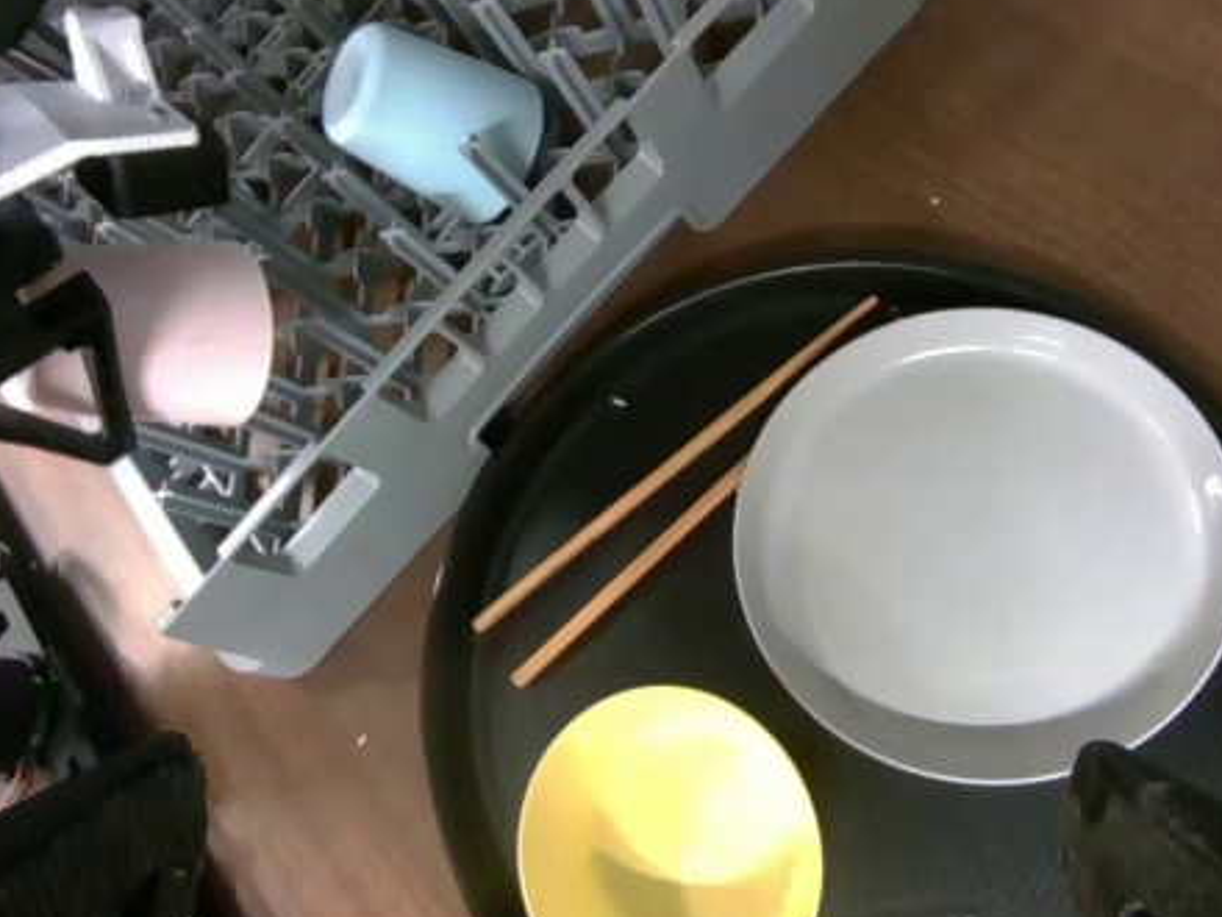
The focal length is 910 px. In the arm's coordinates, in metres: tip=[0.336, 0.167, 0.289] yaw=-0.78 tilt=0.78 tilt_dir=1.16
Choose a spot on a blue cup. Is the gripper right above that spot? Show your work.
Blue cup: pixel (429, 109)
Going straight down, the gripper lands at: (872, 741)
Offset right in the picture ≈ -0.171 m
Offset up in the picture ≈ 0.272 m
Picture right, in the arm's axes = (cos(yaw), sin(yaw)) = (cos(-0.78), sin(-0.78)) = (0.711, -0.703)
Picture up, in the arm's axes = (-sin(yaw), cos(yaw)) = (0.703, 0.711)
Move = offset right × picture right + offset up × picture up = -0.171 × (0.711, -0.703) + 0.272 × (0.703, 0.711) = (0.070, 0.314) m
Goal = tip + move = (0.336, 0.167) + (0.070, 0.314) = (0.406, 0.481) m
Length of the move = √(0.070² + 0.314²) = 0.322 m
Lined up (within 0.02 m)? 0.322 ≥ 0.02, so no
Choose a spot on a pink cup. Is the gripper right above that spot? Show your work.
Pink cup: pixel (193, 337)
Going straight down, the gripper lands at: (872, 741)
Offset right in the picture ≈ -0.214 m
Offset up in the picture ≈ 0.137 m
Picture right, in the arm's axes = (cos(yaw), sin(yaw)) = (cos(-0.78), sin(-0.78)) = (0.711, -0.703)
Picture up, in the arm's axes = (-sin(yaw), cos(yaw)) = (0.703, 0.711)
Move = offset right × picture right + offset up × picture up = -0.214 × (0.711, -0.703) + 0.137 × (0.703, 0.711) = (-0.056, 0.248) m
Goal = tip + move = (0.336, 0.167) + (-0.056, 0.248) = (0.280, 0.415) m
Length of the move = √((-0.056)² + 0.248²) = 0.254 m
Lined up (within 0.02 m)? 0.254 ≥ 0.02, so no
